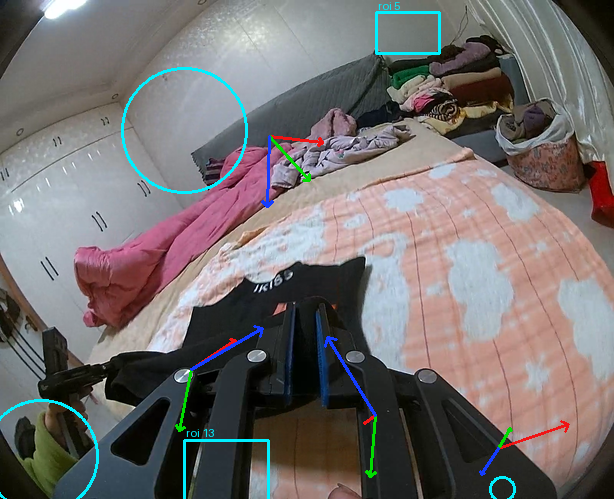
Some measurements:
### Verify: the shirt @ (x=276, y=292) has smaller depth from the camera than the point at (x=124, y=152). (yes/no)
yes

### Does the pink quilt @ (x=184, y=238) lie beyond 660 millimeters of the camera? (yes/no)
yes

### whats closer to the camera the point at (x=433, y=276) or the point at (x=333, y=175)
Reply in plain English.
In this photo, of the point at (x=433, y=276) and the point at (x=333, y=175), the one closer to the camera is the point at (x=433, y=276).

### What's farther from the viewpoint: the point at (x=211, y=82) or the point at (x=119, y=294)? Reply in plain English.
Between the point at (x=211, y=82) and the point at (x=119, y=294), the greater distance from the camera belongs to the point at (x=211, y=82).

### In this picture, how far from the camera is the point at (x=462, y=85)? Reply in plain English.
As far as I can tell, the point at (x=462, y=85) is 977 millimeters from the camera.

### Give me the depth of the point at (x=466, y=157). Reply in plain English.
As far as I can tell, the point at (x=466, y=157) is 520 millimeters from the camera.

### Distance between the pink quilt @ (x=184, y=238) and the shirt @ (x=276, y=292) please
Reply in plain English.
The segment joining the pink quilt @ (x=184, y=238) and the shirt @ (x=276, y=292) has a length of 855 millimeters.

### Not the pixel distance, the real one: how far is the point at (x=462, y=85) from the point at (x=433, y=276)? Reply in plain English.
The direct distance between the point at (x=462, y=85) and the point at (x=433, y=276) works out to 1564 millimeters.

